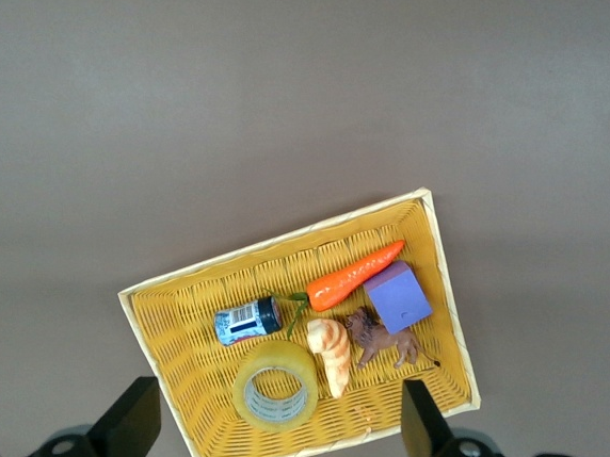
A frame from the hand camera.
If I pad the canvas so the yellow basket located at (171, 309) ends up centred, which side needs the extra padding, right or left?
left
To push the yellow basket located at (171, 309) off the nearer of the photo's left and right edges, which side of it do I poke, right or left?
right
